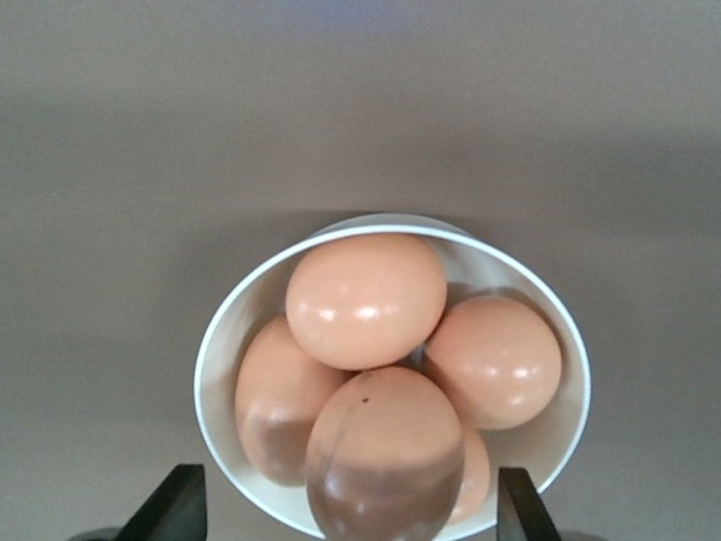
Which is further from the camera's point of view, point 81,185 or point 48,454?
point 48,454

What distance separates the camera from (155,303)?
0.702ft

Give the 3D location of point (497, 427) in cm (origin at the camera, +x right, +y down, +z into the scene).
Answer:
(4.1, 4.7, 16.9)

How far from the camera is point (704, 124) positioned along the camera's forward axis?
0.179m

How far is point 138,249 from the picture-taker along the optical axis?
206 millimetres

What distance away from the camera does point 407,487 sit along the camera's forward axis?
0.466 ft

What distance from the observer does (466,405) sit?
16.5 cm

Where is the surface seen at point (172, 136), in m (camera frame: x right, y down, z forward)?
(-0.061, -0.043, 0.189)

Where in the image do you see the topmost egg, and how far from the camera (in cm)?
(383, 460), 14.4 cm

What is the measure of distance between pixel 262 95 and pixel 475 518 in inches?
6.06

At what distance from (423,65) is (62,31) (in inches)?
4.33

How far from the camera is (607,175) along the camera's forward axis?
0.614ft

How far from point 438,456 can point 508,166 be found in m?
0.097

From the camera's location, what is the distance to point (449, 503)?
0.150m

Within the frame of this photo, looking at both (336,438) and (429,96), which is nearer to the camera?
(336,438)

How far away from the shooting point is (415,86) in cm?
17.9

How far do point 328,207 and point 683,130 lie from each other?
120 millimetres
